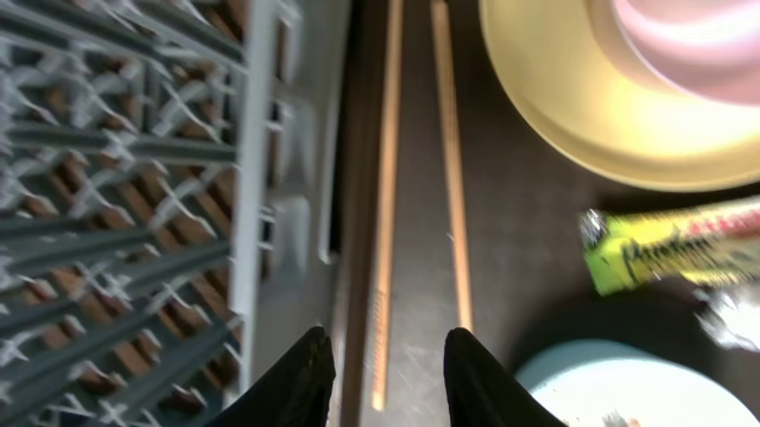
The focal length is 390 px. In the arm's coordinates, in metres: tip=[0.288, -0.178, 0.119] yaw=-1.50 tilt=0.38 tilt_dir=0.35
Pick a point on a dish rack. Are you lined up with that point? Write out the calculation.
Dish rack: at (170, 118)
Where the gripper would land: (405, 253)
Error right in the picture ≈ -0.131 m
Error up in the picture ≈ 0.074 m
Picture right, in the arm's axes = (cos(yaw), sin(yaw)) = (cos(-1.50), sin(-1.50)) = (0.071, -0.997)
Picture up, in the arm's axes = (-sin(yaw), cos(yaw)) = (0.997, 0.071)
Move = error right × picture right + error up × picture up = -0.131 × (0.071, -0.997) + 0.074 × (0.997, 0.071) = (0.064, 0.136) m
Target = tip + move = (0.288, -0.178) + (0.064, 0.136) = (0.352, -0.042) m
Length of the move = √(0.064² + 0.136²) = 0.150 m
Lined up (within 0.02 m)? 0.150 ≥ 0.02, so no
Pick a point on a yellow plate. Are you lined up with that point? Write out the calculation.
Yellow plate: at (663, 140)
Where the gripper would land: (405, 253)
Error right in the picture ≈ 0.128 m
Error up in the picture ≈ 0.063 m
Picture right, in the arm's axes = (cos(yaw), sin(yaw)) = (cos(-1.50), sin(-1.50)) = (0.071, -0.997)
Picture up, in the arm's axes = (-sin(yaw), cos(yaw)) = (0.997, 0.071)
Move = error right × picture right + error up × picture up = 0.128 × (0.071, -0.997) + 0.063 × (0.997, 0.071) = (0.072, -0.123) m
Target = tip + move = (0.288, -0.178) + (0.072, -0.123) = (0.360, -0.301) m
Length of the move = √(0.072² + (-0.123)²) = 0.143 m
Lined up (within 0.02 m)? 0.143 ≥ 0.02, so no
